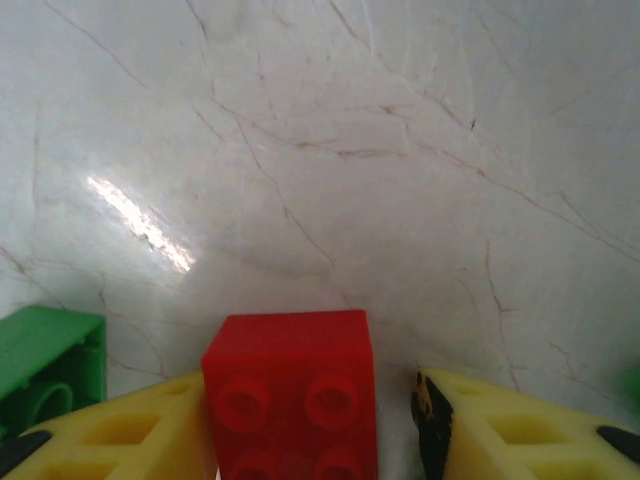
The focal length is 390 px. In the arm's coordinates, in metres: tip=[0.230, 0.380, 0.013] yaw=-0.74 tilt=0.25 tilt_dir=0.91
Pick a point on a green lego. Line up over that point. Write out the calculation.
Green lego: pixel (52, 349)
Where the gripper would land: (321, 389)
Gap right in the picture ≈ -0.054 m
Gap up in the picture ≈ 0.017 m
Picture right, in the arm's axes = (cos(yaw), sin(yaw)) = (cos(-0.74), sin(-0.74)) = (0.738, -0.674)
Picture up, in the arm's axes = (-sin(yaw), cos(yaw)) = (0.674, 0.738)
Move = gap right * picture right + gap up * picture up = -0.054 * (0.738, -0.674) + 0.017 * (0.674, 0.738) = (-0.028, 0.049) m
Target = tip + move = (0.230, 0.380) + (-0.028, 0.049) = (0.202, 0.429) m
Distance to move = sqrt((-0.028)^2 + 0.049^2) = 0.056 m
Lined up before the move (within 0.02 m)? 0.056 >= 0.02, so no
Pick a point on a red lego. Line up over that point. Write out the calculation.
Red lego: pixel (290, 375)
Where the gripper would land: (321, 389)
Gap right in the picture ≈ -0.006 m
Gap up in the picture ≈ 0.015 m
Picture right, in the arm's axes = (cos(yaw), sin(yaw)) = (cos(-0.74), sin(-0.74)) = (0.738, -0.674)
Picture up, in the arm's axes = (-sin(yaw), cos(yaw)) = (0.674, 0.738)
Move = gap right * picture right + gap up * picture up = -0.006 * (0.738, -0.674) + 0.015 * (0.674, 0.738) = (0.006, 0.015) m
Target = tip + move = (0.230, 0.380) + (0.006, 0.015) = (0.236, 0.395) m
Distance to move = sqrt(0.006^2 + 0.015^2) = 0.016 m
Lined up before the move (within 0.02 m)? 0.016 < 0.02, so yes
